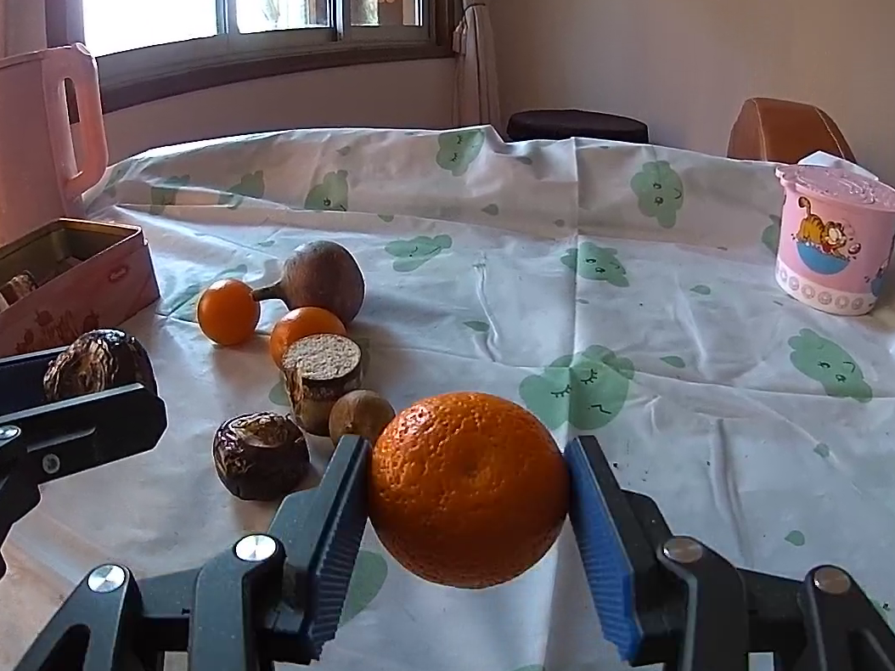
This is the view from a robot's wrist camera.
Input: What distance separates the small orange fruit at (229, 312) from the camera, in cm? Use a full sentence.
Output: The range from the camera to the small orange fruit at (229, 312) is 25.2 cm.
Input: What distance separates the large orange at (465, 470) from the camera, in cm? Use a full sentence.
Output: The range from the camera to the large orange at (465, 470) is 10.1 cm.
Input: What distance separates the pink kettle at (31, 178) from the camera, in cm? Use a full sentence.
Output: The range from the camera to the pink kettle at (31, 178) is 39.7 cm.
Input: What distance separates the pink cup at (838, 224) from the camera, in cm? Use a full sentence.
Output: The range from the camera to the pink cup at (838, 224) is 26.4 cm.
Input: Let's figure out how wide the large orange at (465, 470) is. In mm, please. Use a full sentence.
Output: To fit around the large orange at (465, 470), the fingers should spread 42 mm.
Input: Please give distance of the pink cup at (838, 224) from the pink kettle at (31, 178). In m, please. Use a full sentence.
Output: Taking depth into account, the pink cup at (838, 224) and the pink kettle at (31, 178) are 0.713 m apart.
